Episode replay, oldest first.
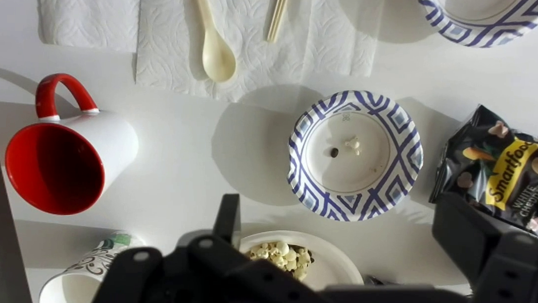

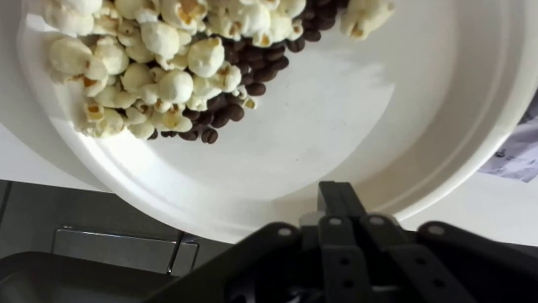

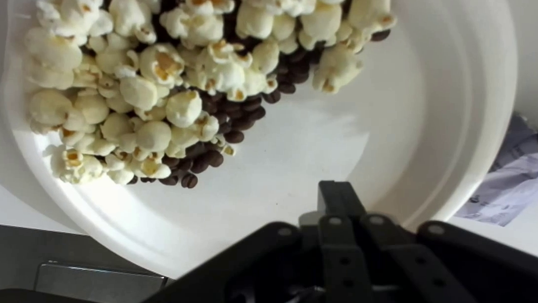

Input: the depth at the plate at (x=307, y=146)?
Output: 190 millimeters from the camera.
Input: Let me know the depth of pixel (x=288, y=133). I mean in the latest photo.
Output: About 184 millimeters.
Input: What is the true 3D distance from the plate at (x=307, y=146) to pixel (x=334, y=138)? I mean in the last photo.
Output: I'd say 14 millimeters.
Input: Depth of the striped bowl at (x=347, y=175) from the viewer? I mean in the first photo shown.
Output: Somewhere near 438 millimeters.
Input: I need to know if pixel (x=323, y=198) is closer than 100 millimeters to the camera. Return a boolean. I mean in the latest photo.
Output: False
